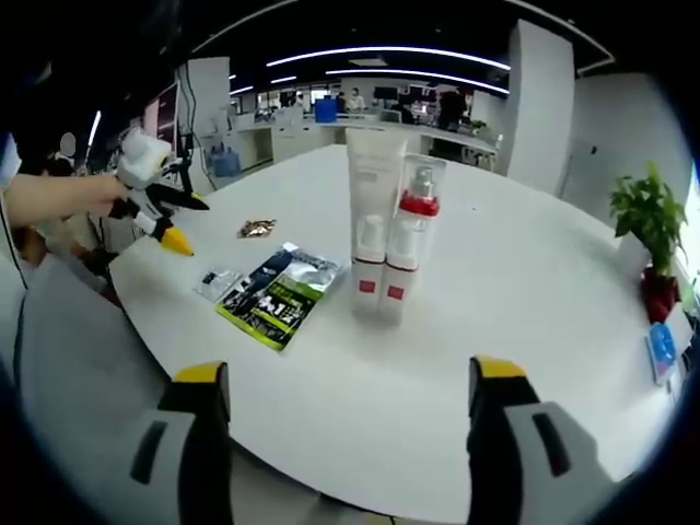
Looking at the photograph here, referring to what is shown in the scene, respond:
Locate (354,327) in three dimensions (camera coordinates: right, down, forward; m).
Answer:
(0.007, 0.071, 0.240)

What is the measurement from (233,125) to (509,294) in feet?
13.305

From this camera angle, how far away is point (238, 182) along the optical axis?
64.9 cm

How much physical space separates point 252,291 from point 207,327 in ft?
0.250

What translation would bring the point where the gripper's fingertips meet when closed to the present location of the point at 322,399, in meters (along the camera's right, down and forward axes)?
(-0.034, 0.066, 0.047)

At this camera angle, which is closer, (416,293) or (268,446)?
(268,446)

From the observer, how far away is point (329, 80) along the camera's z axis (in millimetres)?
4096

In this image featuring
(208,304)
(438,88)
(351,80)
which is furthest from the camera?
(351,80)

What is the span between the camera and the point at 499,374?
0.257ft

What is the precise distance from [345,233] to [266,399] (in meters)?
0.289

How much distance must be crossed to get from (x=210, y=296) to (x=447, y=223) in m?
0.437

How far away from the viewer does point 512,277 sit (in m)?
0.301

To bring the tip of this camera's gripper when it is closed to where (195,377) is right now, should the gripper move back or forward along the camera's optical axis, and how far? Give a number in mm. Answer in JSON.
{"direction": "back", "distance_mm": 50}

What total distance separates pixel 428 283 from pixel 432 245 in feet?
0.321

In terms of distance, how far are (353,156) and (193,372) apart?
0.697 ft

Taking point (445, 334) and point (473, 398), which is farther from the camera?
point (445, 334)

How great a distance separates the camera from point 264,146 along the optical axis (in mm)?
3429

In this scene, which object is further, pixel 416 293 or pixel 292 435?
pixel 416 293

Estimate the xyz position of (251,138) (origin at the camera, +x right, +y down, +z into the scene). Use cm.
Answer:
(-160.8, -204.9, 317.6)

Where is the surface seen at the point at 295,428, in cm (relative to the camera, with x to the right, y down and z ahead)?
(-4.4, 13.9, 15.2)

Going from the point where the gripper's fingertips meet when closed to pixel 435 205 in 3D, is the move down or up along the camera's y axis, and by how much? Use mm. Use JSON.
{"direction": "up", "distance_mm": 107}

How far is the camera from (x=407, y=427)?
0.152 meters

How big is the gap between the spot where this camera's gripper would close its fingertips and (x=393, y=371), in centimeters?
9.1

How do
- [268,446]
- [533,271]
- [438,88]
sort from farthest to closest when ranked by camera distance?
[438,88], [533,271], [268,446]

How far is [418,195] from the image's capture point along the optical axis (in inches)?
7.74

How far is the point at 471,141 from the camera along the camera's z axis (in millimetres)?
2117

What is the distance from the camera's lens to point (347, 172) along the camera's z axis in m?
0.685
